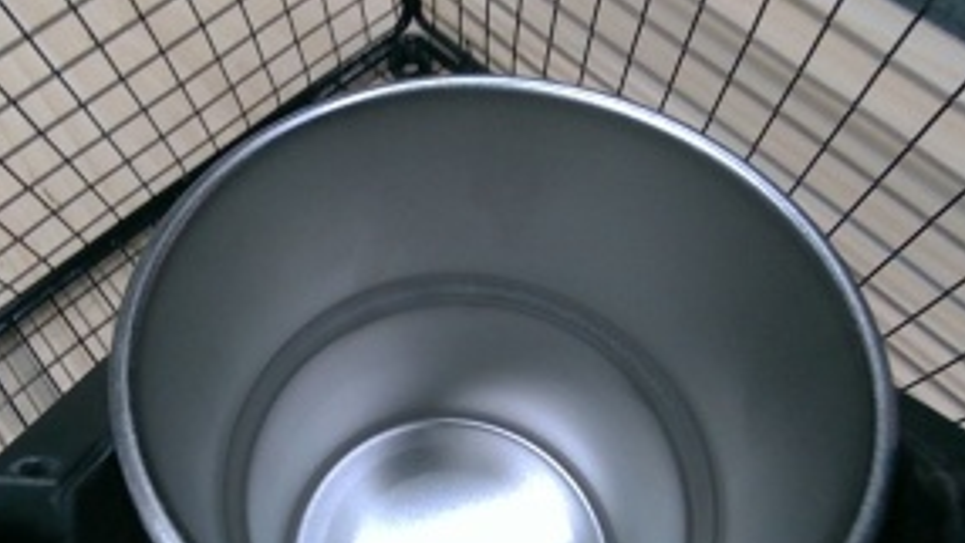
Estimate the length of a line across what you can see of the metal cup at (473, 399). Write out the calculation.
Real span ≈ 6.8 cm
Edge pixels: (113, 399), (889, 399)
Span in pixels = 889 - 113 = 776 px
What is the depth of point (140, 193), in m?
0.24
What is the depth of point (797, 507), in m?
0.07
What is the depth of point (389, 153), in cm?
9.0
